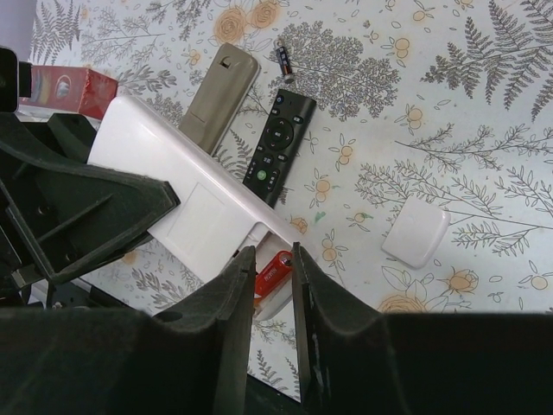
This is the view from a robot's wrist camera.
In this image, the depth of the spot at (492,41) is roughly 24.6 cm.
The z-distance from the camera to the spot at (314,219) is 30.6 cm.
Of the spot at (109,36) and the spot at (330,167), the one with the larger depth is the spot at (109,36).
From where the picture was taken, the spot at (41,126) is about 21.4 cm away.
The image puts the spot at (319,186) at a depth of 30.4 cm.
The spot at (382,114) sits 28.1 cm from the camera.
